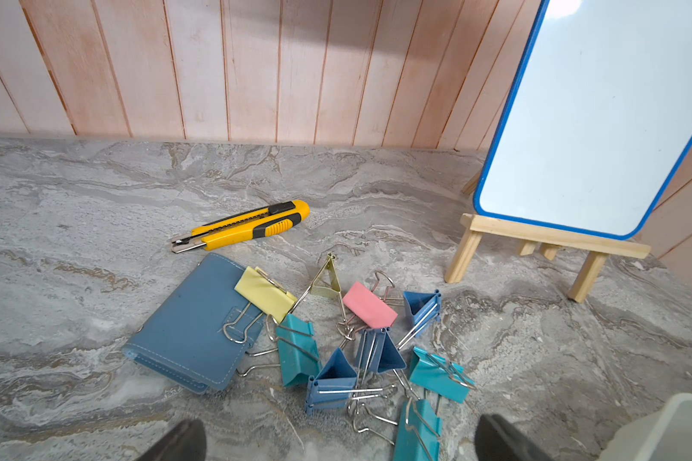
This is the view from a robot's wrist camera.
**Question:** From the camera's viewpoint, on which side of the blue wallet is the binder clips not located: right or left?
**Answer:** Left.

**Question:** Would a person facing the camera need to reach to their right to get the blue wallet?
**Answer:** Yes.

